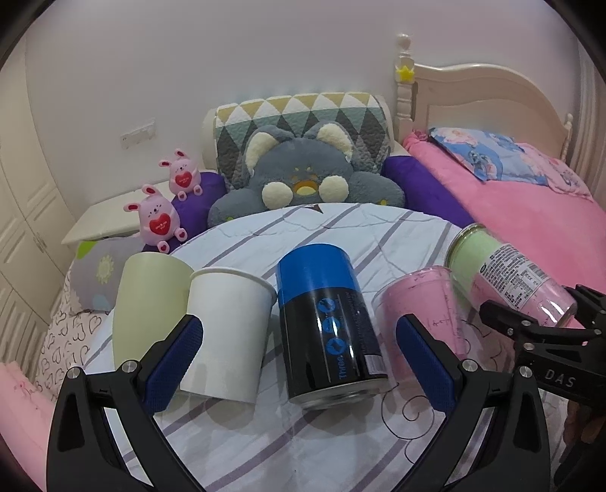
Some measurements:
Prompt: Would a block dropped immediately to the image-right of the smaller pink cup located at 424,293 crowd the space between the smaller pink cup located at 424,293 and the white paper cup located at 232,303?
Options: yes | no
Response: no

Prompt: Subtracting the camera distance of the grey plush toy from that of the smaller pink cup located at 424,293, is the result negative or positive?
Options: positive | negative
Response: negative

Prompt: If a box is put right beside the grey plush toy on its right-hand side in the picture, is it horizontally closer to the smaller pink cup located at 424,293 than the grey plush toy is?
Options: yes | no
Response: yes

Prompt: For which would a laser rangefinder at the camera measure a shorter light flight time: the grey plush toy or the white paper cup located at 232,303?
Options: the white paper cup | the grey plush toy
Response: the white paper cup

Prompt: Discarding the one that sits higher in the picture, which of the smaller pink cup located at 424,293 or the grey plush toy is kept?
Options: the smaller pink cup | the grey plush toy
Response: the smaller pink cup

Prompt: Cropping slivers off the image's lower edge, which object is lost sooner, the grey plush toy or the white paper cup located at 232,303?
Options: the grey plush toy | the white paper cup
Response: the white paper cup

